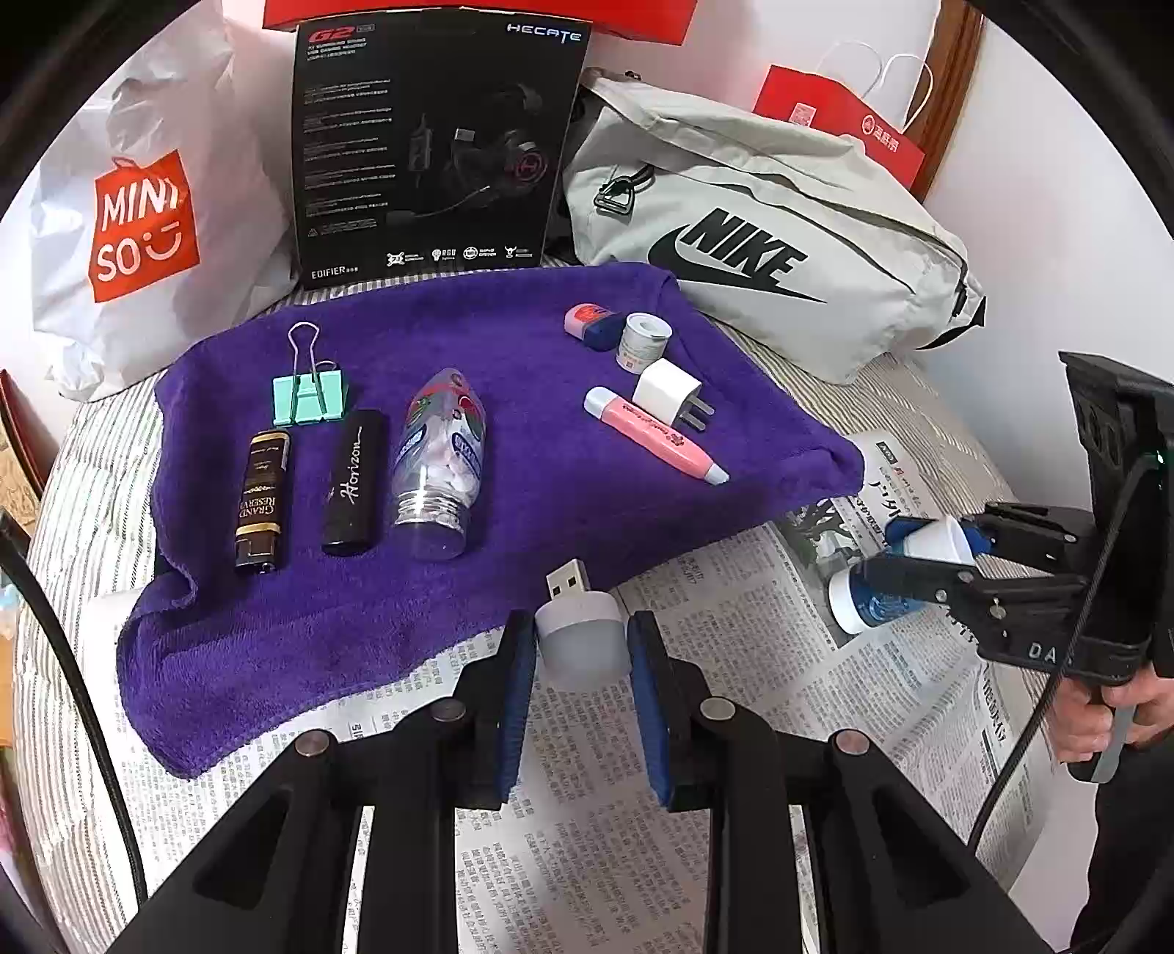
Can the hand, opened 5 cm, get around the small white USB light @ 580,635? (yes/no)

yes

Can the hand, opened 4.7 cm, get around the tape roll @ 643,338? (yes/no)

yes

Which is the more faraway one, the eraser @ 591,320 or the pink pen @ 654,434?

the eraser

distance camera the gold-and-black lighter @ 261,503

16.7 cm

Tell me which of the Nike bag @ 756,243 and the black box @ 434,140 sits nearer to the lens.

the black box

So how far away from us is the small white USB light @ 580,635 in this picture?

11.1 cm

